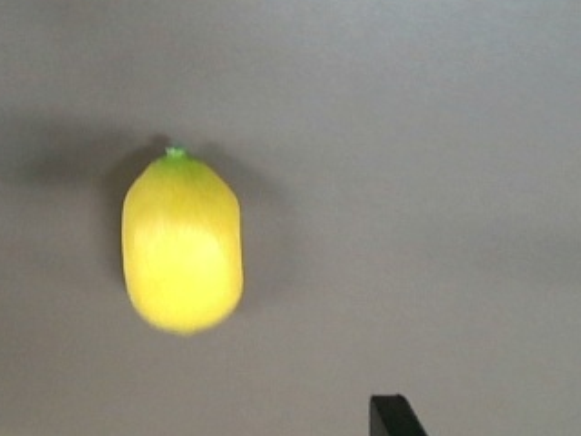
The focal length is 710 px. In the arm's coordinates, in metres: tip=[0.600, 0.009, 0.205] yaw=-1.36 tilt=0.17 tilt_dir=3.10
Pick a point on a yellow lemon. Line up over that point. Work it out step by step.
Yellow lemon: at (180, 211)
Spot straight below the gripper: (197, 188)
Gap right in the picture ~ -0.008 m
Gap up in the picture ~ -0.008 m
Picture right, in the arm's axes = (cos(yaw), sin(yaw)) = (cos(-1.36), sin(-1.36)) = (0.209, -0.978)
Picture up, in the arm's axes = (-sin(yaw), cos(yaw)) = (0.978, 0.209)
Move = gap right * picture right + gap up * picture up = -0.008 * (0.209, -0.978) + (-0.008) * (0.978, 0.209) = (-0.009, 0.006) m
Goal = tip + move = (0.600, 0.009) + (-0.009, 0.006) = (0.591, 0.015) m
Distance to move = sqrt((-0.009)**2 + 0.006**2) = 0.011 m
Lined up already (within 0.02 m)? 0.011 < 0.02, so yes
